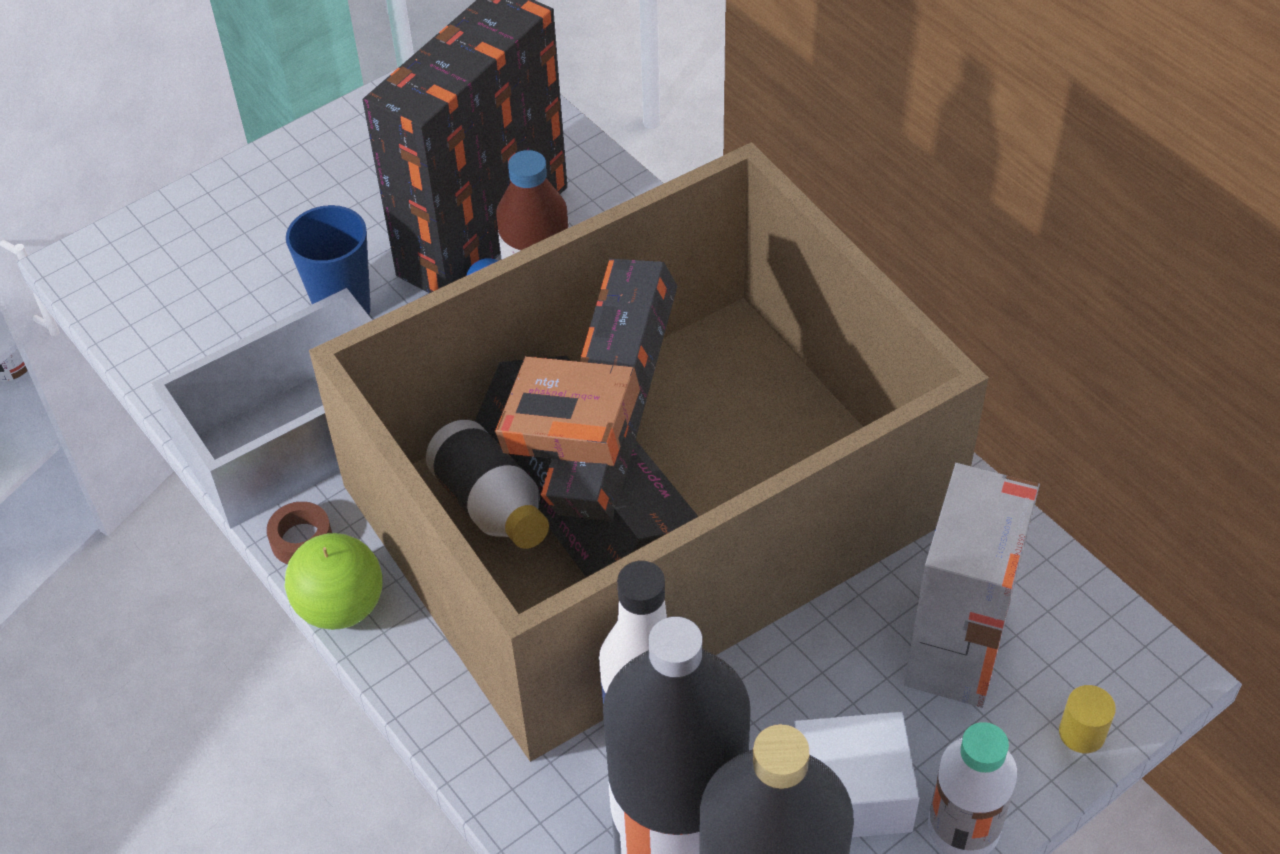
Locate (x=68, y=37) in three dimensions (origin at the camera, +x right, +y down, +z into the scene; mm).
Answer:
(-635, -432, 2014)

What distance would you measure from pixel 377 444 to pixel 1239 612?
1017mm

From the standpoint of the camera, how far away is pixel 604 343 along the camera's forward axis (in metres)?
1.373

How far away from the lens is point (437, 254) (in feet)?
5.101

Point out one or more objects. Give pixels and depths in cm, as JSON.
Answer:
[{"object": "bin", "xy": [256, 405], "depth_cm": 153.1}, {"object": "box", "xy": [969, 583], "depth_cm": 122.4}]

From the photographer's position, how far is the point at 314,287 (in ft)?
5.040

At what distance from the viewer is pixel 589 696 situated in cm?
130.2

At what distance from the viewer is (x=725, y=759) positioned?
105.9 cm

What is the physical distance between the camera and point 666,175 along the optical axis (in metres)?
2.894

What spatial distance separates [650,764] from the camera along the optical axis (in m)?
1.053

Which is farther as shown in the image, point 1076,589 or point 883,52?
point 883,52

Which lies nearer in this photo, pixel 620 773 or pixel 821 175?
pixel 620 773

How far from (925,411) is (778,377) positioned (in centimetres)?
25.7

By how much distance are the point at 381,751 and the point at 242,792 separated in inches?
6.92

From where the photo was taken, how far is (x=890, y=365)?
1.408 metres

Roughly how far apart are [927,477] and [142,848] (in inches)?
49.45

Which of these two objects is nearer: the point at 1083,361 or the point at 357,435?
the point at 357,435

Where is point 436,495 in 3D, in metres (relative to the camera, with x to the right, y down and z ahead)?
(-0.165, 0.055, 1.468)
